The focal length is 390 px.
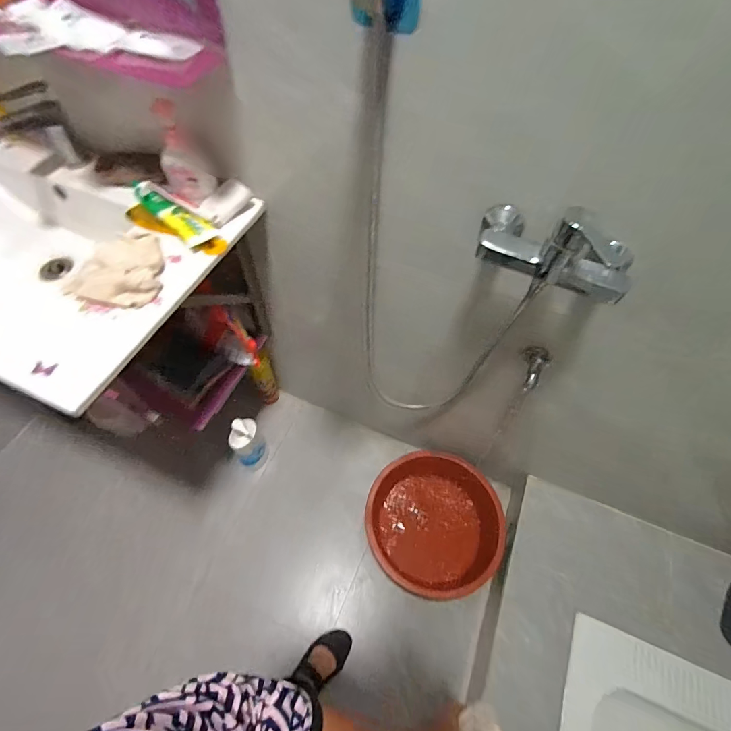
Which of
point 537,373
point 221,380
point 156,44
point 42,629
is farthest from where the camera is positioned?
point 42,629

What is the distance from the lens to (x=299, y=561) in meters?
1.157

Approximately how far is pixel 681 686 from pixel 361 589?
896 millimetres

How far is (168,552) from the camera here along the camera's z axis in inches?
46.92

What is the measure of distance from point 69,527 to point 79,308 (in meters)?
0.978

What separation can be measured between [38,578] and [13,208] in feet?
3.371

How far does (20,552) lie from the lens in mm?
1167

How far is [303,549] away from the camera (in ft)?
3.828

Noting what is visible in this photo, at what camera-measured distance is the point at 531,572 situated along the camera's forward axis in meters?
1.009

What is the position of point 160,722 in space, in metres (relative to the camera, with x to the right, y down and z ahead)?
(-0.119, 0.208, 0.227)

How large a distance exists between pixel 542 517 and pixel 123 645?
122.0 cm

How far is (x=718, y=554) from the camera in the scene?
1.037m

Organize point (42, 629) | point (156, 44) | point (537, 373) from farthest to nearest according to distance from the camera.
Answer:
point (42, 629)
point (537, 373)
point (156, 44)

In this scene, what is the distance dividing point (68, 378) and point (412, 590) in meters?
0.995

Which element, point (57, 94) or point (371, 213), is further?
point (57, 94)

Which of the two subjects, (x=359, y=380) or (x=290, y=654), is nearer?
(x=290, y=654)

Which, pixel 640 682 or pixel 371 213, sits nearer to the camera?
pixel 371 213

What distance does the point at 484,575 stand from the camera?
108.8 cm

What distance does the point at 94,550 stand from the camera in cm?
118.3

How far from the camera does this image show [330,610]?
1.095 meters

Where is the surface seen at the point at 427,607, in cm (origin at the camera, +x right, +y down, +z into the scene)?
(17.3, 67.0, 108.1)

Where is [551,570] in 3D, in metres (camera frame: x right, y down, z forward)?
(0.482, 0.530, 1.008)

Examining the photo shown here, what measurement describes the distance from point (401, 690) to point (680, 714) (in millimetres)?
752
